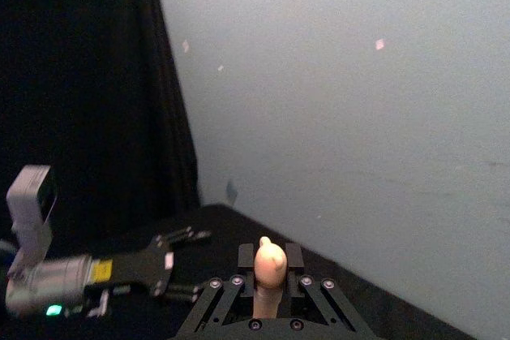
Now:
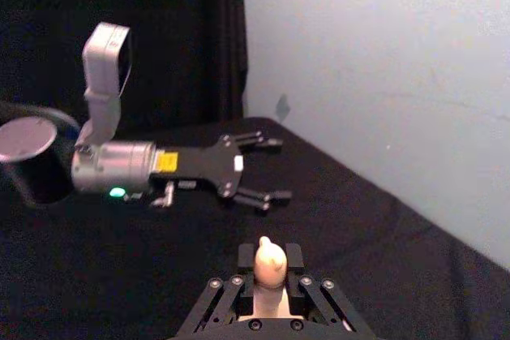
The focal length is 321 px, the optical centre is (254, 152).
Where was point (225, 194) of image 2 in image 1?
[155, 293]
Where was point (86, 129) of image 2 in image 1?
[18, 256]
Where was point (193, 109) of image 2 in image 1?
[149, 206]
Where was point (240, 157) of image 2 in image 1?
[171, 254]
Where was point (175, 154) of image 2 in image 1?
[110, 262]
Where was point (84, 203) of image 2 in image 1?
[30, 326]
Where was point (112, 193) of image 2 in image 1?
[48, 312]
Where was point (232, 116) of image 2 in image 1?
[188, 206]
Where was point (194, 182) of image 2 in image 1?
[128, 287]
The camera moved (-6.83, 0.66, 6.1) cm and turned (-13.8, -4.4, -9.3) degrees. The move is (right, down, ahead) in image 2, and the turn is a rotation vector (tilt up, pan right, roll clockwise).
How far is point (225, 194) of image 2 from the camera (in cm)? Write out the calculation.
In image 1: (155, 293)
Lens distortion: small
Corrected for the turn = (155, 293) rotated by (13.8, 4.4, 9.3) degrees = (173, 192)
Shift in x = 173 - 225 = -52 px
Pixels from centre = 173 - 254 = -81 px
Depth = (focal length * move right - pixels from centre * move ahead) / shift = (321 * (-6.83) - (-81) * 6.1) / (-52) = (-2192.43 - (-494.1)) / (-52) = -1698.33 / (-52) = 32.7 cm
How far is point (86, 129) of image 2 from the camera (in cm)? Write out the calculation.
In image 1: (18, 256)
Lens distortion: small
Corrected for the turn = (18, 256) rotated by (13.8, 4.4, 9.3) degrees = (54, 139)
Shift in x = 54 - 86 = -32 px
Pixels from centre = 54 - 254 = -200 px
Depth = (focal length * move right - pixels from centre * move ahead) / shift = (321 * (-6.83) - (-200) * 6.1) / (-32) = (-2192.43 - (-1220)) / (-32) = -972.43 / (-32) = 30.4 cm
